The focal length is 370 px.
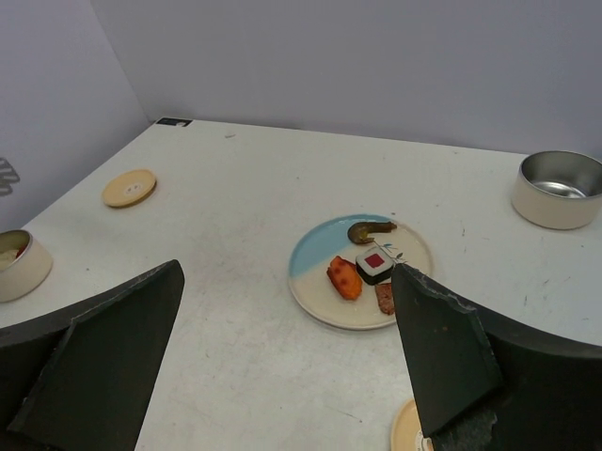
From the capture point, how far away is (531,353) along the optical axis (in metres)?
0.062

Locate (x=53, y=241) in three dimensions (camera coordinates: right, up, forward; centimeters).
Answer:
(-48.0, -1.9, 70.5)

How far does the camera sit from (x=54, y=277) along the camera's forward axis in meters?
0.632

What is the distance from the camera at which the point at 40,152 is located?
805mm

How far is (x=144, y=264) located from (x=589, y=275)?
0.658 metres

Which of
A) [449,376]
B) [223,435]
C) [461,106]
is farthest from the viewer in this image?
[461,106]

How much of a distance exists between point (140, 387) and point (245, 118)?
86.9cm

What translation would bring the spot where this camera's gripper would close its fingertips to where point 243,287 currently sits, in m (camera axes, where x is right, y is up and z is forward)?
(-0.080, -0.068, 0.401)

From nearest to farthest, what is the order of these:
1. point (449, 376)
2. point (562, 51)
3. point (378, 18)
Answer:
point (449, 376), point (562, 51), point (378, 18)

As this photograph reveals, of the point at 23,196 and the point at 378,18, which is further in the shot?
the point at 23,196

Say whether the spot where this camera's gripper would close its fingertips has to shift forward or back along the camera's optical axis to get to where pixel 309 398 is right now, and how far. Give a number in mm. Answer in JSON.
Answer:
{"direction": "forward", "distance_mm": 270}

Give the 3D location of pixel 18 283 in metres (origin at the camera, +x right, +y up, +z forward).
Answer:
(-0.461, -0.085, 0.593)

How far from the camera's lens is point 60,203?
0.796 m

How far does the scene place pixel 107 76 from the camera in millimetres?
912

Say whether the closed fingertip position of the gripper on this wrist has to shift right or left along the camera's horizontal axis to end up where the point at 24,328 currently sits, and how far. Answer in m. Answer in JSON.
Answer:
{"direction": "left", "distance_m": 0.055}

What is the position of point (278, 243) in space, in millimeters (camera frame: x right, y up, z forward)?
(-36, -21, 604)

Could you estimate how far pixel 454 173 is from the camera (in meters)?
0.659

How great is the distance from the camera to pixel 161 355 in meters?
0.129

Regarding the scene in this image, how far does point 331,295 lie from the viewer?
507 millimetres

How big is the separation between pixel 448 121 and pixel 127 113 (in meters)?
0.808

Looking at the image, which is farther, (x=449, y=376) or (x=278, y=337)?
(x=278, y=337)

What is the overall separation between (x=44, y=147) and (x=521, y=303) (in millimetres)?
960

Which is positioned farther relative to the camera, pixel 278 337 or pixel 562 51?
pixel 562 51

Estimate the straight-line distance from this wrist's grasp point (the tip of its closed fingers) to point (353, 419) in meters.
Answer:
0.317

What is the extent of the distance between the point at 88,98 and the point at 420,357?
1.006m

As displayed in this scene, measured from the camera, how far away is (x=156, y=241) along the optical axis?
2.155 ft

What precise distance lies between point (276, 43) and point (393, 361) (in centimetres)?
63.5
